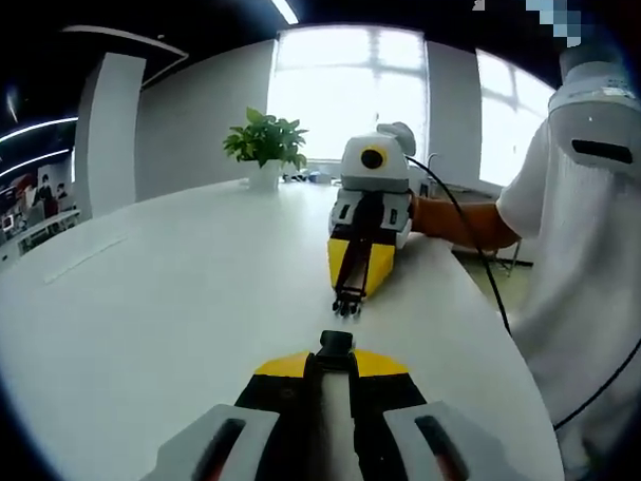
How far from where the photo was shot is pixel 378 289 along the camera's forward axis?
202 millimetres

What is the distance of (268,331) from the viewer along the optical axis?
145 millimetres

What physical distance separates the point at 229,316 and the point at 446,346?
0.163 m

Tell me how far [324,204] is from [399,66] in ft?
7.294

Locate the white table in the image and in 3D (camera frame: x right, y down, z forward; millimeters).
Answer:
[167,301], at (-140, 54, 164)

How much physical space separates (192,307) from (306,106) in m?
2.435

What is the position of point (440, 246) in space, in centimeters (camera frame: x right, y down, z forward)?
(19.1, 0.8, 31.9)

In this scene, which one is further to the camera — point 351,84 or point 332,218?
point 351,84

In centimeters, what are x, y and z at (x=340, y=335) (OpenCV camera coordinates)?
(1.3, 6.0, 13.2)

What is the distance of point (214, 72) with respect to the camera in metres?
1.894

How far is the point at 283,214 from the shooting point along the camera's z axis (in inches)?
18.62

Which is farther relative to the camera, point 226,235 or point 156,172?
point 156,172

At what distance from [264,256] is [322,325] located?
13.7 centimetres

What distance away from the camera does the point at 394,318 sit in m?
0.162

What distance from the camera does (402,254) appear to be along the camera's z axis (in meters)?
0.284

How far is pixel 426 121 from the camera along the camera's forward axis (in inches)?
72.32

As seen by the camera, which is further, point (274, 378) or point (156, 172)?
point (156, 172)

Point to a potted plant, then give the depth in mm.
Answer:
[262,148], 802 mm

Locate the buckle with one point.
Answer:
(336, 346)

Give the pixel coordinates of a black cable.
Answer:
(495, 290)

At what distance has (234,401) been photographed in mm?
89
